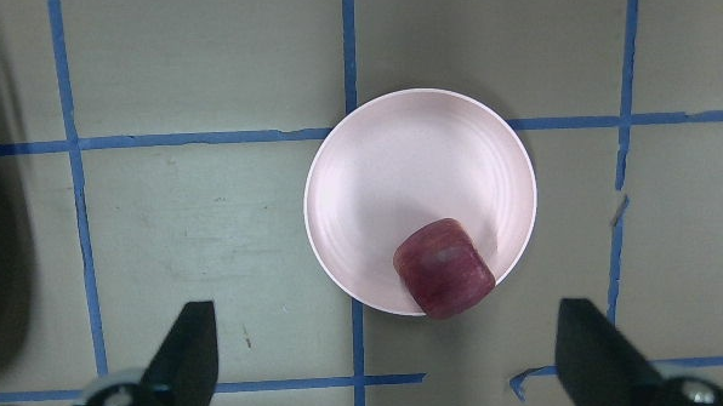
Input: Is the gap between the fingertips and the plate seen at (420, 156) smaller than 57 cm? Return JSON.
Output: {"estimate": true}
